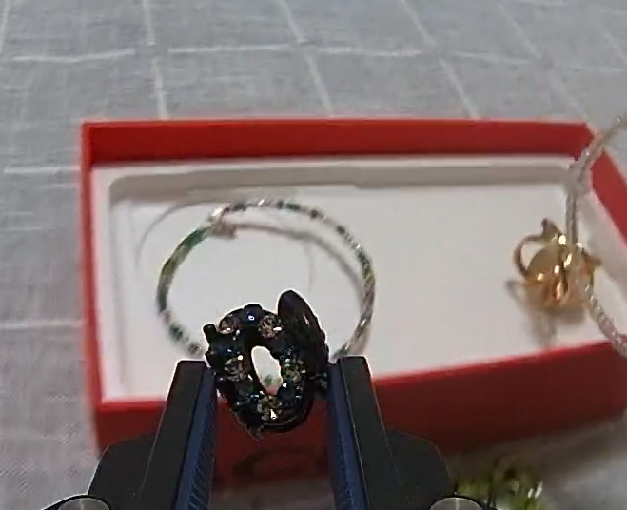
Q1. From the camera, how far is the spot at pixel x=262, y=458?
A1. 17.5 cm.

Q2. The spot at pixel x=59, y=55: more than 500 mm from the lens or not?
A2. no

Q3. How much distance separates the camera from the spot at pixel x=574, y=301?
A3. Around 21.0 cm.

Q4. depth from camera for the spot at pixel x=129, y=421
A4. Looks like 14.4 cm.

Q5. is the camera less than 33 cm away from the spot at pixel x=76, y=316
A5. yes

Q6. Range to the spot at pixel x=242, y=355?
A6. About 12.5 cm from the camera.

